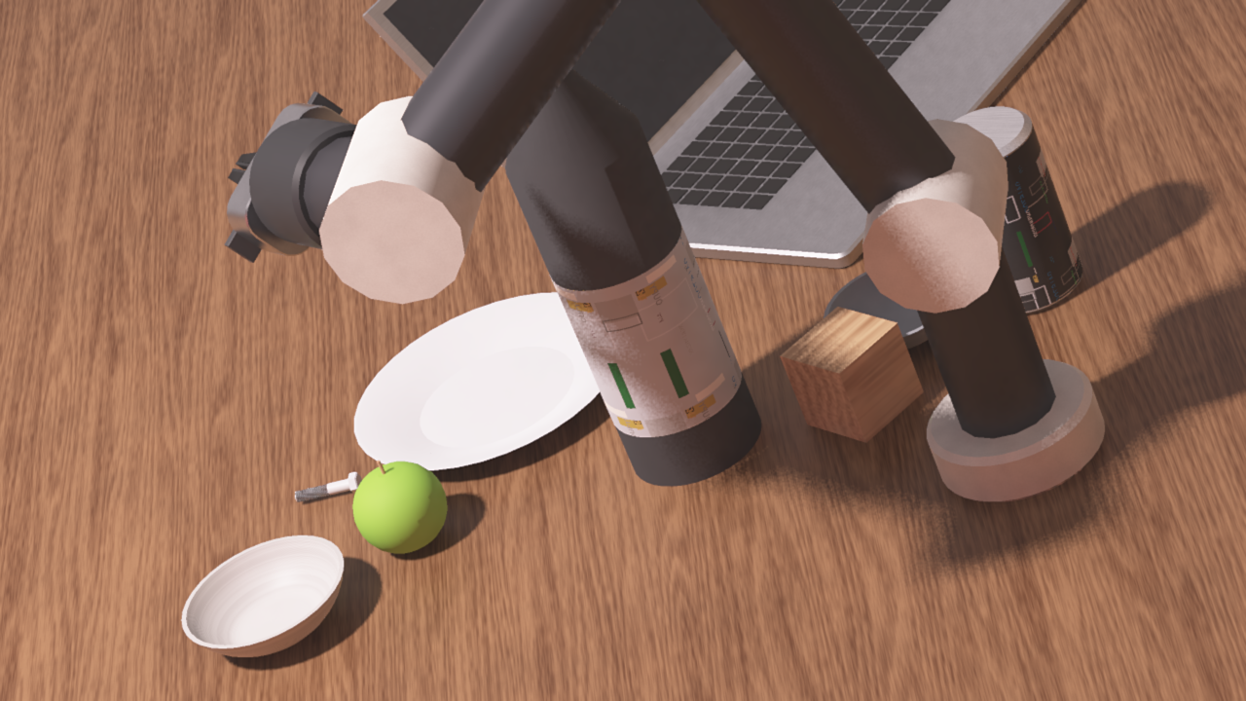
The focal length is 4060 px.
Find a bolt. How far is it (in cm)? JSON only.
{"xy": [330, 488], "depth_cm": 270.2}
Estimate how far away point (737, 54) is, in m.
2.986
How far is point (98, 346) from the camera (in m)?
2.999
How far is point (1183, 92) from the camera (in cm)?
275.5
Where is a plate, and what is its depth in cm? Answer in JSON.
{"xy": [477, 387], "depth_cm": 275.3}
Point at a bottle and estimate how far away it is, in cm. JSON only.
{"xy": [632, 287], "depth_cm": 249.4}
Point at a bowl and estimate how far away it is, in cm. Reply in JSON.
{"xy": [265, 597], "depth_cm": 262.6}
